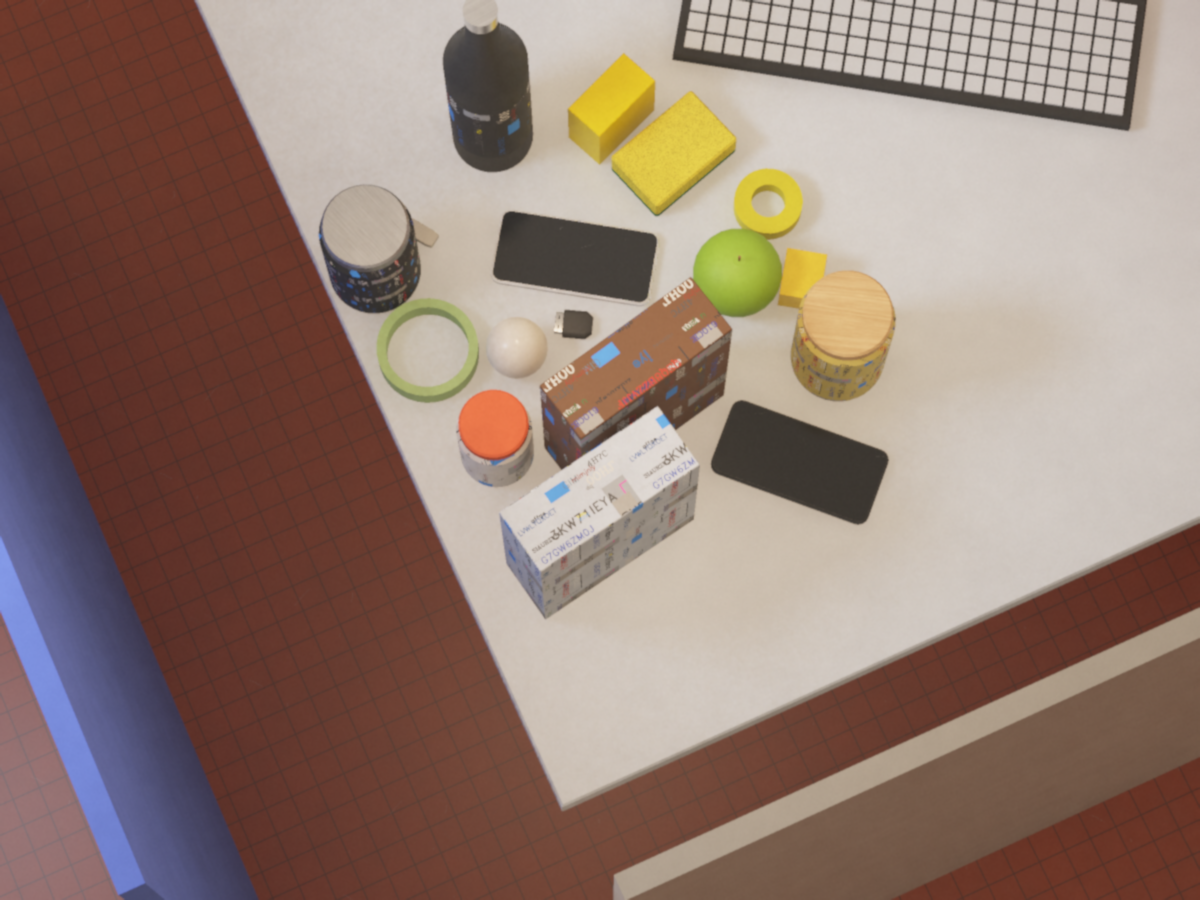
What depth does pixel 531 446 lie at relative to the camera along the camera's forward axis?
281.6 centimetres

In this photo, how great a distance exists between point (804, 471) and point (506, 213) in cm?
36.9

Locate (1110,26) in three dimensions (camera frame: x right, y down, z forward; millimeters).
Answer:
(481, -399, 2959)

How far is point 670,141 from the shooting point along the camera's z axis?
9.562ft

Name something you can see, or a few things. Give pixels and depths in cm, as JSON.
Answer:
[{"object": "box", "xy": [611, 108], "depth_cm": 287.5}, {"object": "plug", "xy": [574, 324], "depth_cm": 289.2}]

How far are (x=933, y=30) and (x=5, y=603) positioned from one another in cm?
115.5

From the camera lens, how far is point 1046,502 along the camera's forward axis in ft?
9.384

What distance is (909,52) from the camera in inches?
116.26

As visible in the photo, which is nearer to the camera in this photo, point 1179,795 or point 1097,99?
point 1097,99

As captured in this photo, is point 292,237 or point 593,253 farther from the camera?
point 292,237

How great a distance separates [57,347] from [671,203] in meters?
0.953

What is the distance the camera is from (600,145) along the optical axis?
9.494 feet

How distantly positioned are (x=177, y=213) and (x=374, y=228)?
2.903ft

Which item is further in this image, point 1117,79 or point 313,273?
point 313,273

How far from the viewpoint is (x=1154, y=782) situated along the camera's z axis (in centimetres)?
345.2

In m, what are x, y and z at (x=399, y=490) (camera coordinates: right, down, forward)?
(-0.226, 0.046, 3.538)

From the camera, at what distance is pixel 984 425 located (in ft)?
9.444

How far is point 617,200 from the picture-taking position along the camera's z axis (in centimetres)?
293.5
